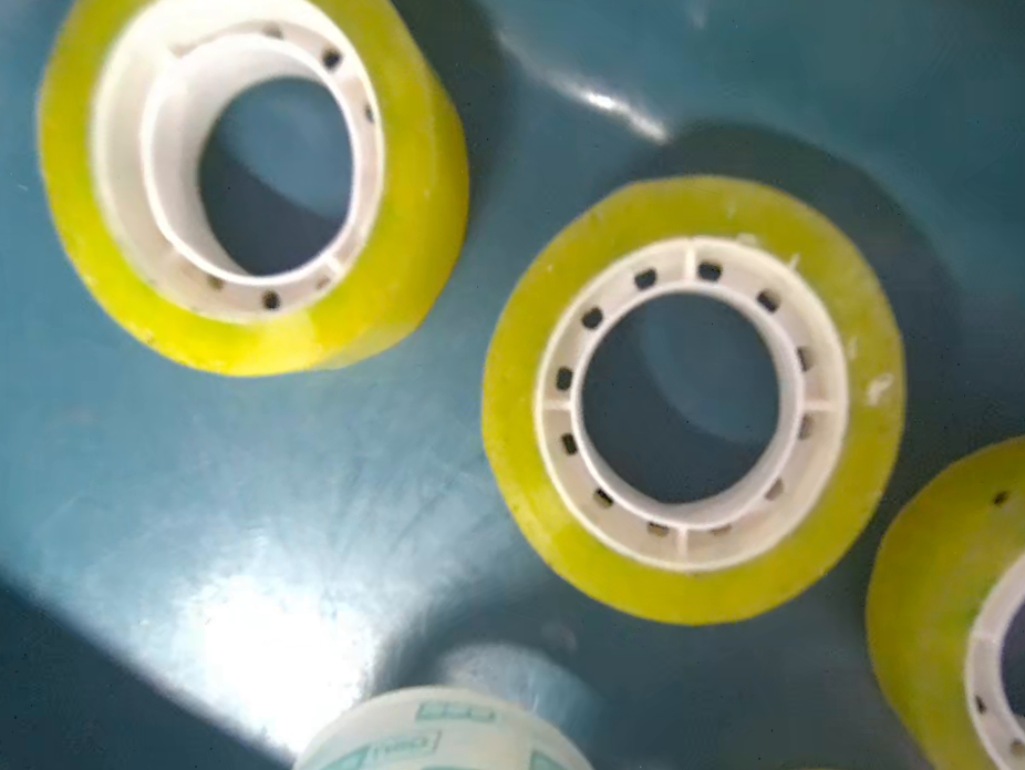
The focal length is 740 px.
(1) Suppose the tape roll located at 234,4 gets packed so it sits right over the yellow roll located at 691,563. In the photo, does the tape roll located at 234,4 move right or left?
Solution: right
(2) Which way would a fan aimed from the tape roll located at 234,4 at the yellow roll located at 691,563 push the air, right or left as seen by the camera?
Solution: right
